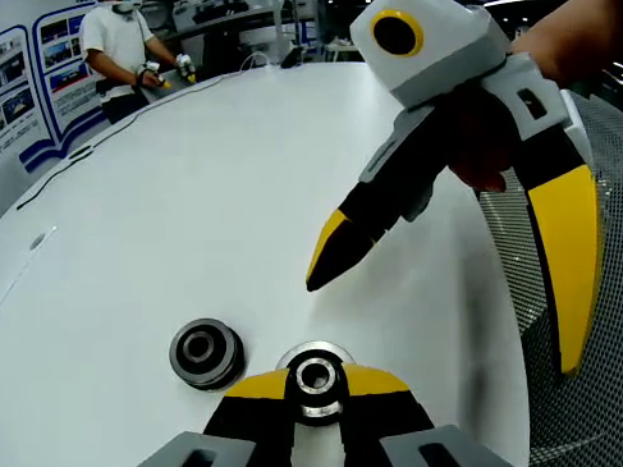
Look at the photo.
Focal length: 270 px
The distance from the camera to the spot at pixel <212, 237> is 9.1 in.
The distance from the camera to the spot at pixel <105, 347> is 5.8 in.
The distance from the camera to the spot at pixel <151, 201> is 11.6 in.
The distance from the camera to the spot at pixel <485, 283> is 6.6 in.
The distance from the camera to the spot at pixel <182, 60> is 44.5 in.
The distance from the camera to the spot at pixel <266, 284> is 7.4 in.
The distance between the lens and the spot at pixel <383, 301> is 6.6 in.
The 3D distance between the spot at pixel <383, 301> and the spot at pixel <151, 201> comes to 11.3 in.
